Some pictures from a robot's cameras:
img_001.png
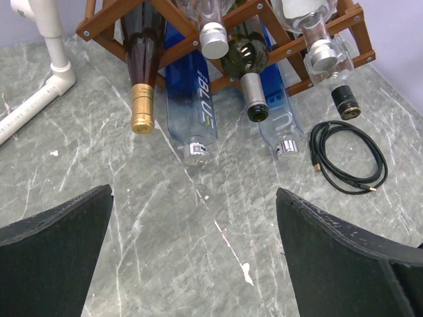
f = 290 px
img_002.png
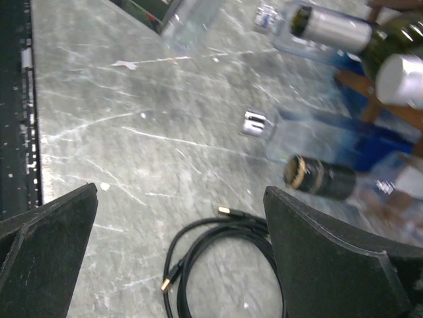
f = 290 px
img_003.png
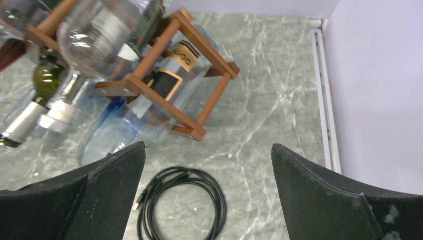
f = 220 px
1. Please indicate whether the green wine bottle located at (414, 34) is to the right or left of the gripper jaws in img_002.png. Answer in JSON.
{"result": "right"}
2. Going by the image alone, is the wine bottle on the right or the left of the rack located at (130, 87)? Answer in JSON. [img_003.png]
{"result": "left"}
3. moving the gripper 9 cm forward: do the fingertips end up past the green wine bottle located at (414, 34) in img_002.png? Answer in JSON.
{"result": false}
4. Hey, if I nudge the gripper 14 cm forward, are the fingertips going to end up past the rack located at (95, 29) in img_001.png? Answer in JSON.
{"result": false}
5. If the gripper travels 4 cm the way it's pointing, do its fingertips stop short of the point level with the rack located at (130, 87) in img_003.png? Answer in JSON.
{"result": true}
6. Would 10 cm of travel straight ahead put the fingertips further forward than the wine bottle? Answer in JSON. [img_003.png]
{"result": false}
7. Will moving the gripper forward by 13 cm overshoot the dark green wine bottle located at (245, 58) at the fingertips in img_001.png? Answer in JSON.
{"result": false}
